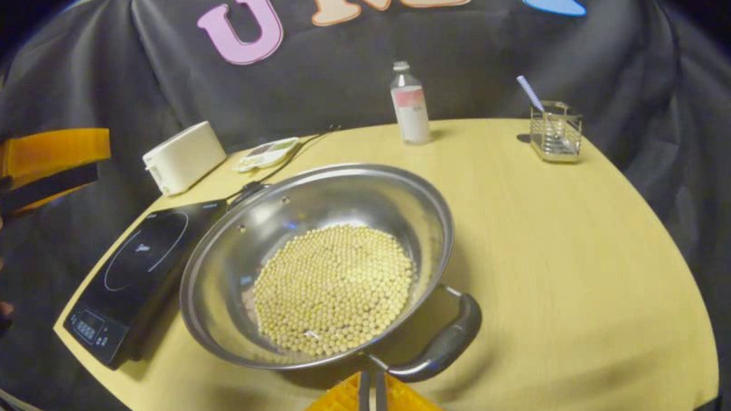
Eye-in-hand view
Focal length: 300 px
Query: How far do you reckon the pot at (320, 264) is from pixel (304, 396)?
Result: 166mm
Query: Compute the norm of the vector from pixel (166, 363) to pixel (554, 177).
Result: 602mm
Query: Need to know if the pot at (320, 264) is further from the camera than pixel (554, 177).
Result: No
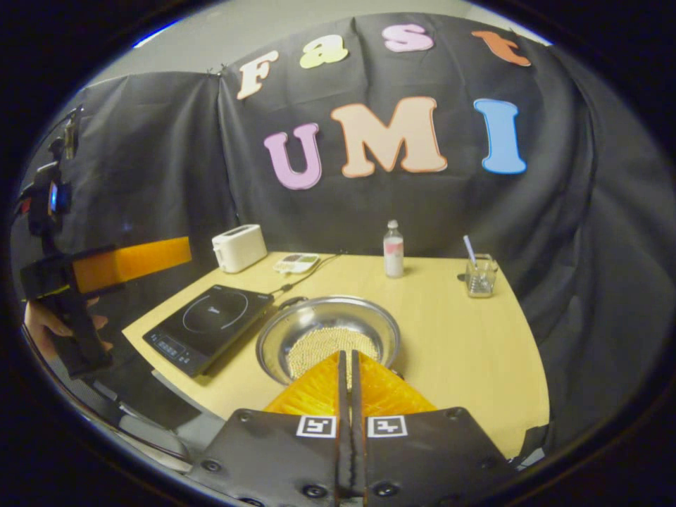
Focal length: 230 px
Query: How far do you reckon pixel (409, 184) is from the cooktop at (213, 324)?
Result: 764mm
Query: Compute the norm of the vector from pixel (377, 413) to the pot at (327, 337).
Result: 413mm
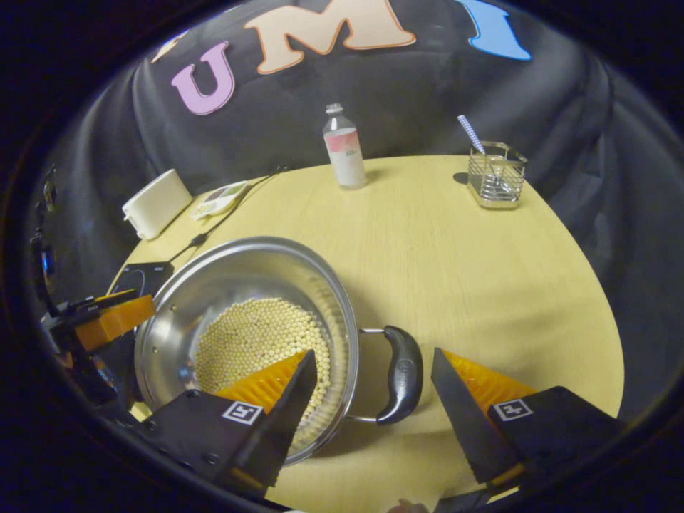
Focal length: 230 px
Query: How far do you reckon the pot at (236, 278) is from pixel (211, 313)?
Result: 68mm
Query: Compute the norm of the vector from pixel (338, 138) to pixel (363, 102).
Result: 196mm
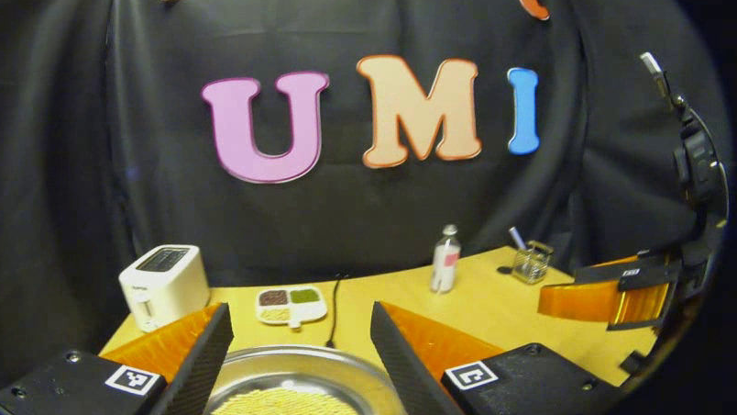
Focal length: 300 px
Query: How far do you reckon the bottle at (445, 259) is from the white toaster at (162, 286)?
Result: 603mm
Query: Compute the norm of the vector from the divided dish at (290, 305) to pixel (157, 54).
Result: 831mm
